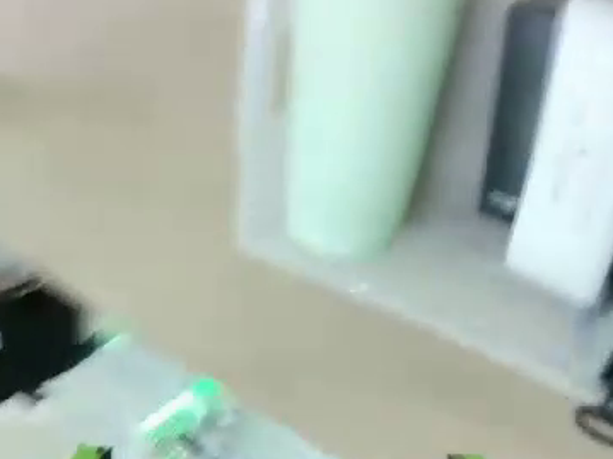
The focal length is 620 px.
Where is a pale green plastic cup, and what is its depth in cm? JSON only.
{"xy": [374, 14], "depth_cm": 26.4}
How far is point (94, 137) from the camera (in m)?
0.534
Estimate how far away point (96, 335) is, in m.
2.361
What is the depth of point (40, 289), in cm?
227.4
